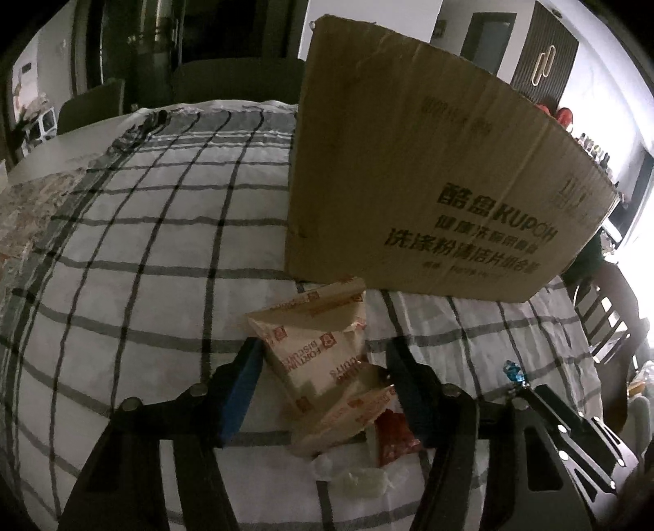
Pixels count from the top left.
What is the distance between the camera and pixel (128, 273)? Somewhere near 145mm.
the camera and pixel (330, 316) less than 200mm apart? yep
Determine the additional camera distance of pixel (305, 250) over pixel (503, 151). Pixel (305, 250) sits 60mm further back.
